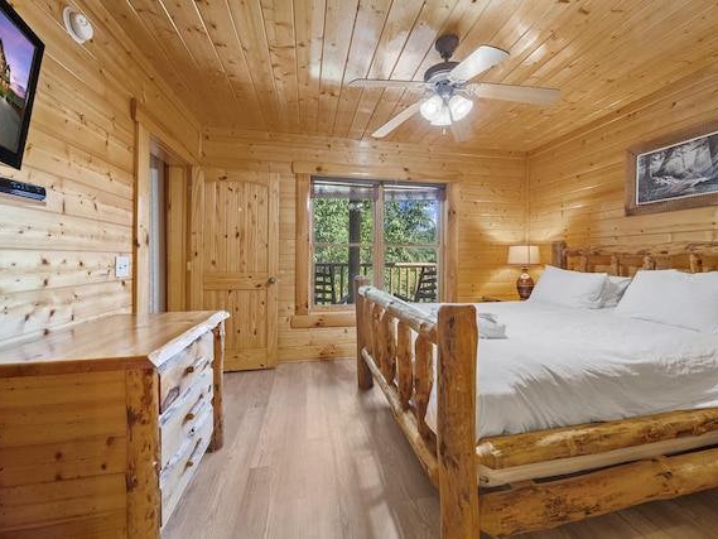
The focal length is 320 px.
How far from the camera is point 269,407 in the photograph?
2.50 metres

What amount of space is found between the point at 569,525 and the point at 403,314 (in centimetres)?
116

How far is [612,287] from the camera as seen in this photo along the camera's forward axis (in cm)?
261

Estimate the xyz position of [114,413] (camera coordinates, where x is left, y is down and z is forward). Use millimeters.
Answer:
(757, 445, 1005)

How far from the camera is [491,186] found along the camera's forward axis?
13.2 feet

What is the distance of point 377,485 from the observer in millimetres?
1609

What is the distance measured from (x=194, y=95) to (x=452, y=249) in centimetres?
311

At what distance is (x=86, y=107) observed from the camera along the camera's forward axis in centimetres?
165

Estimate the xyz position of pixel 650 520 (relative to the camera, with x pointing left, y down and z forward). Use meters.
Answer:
(-1.29, 1.11, 1.36)

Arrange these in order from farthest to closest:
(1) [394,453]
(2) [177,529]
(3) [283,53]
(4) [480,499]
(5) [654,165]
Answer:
(5) [654,165] → (3) [283,53] → (1) [394,453] → (2) [177,529] → (4) [480,499]

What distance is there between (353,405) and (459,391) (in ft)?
5.26

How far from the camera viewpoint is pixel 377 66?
231 cm

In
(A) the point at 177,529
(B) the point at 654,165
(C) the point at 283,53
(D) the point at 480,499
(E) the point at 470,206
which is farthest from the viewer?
(E) the point at 470,206

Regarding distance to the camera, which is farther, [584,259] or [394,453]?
[584,259]

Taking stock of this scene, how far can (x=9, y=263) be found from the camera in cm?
125

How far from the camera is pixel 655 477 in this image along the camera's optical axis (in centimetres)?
128

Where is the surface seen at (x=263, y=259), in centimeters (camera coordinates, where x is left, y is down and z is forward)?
(102, -11, 341)

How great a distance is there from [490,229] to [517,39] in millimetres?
2363

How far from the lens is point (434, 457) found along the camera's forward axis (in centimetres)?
127

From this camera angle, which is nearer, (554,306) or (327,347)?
(554,306)

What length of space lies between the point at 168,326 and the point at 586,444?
5.97ft

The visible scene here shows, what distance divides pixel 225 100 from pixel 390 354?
2.62m
